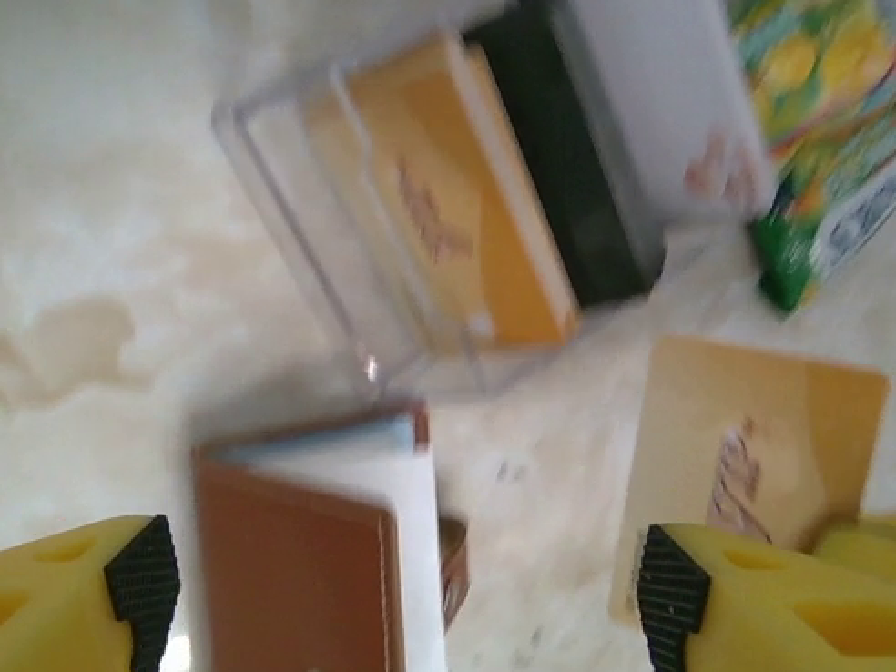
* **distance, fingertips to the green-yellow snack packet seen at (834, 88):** 32.2 cm
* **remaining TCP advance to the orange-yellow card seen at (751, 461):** 7.5 cm
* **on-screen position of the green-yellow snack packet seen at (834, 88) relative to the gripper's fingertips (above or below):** Above
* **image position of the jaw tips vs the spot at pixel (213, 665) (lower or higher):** Higher
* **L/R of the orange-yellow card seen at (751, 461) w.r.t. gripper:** Right
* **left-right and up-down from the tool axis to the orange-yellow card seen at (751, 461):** Right: 8.7 cm, down: 4.5 cm
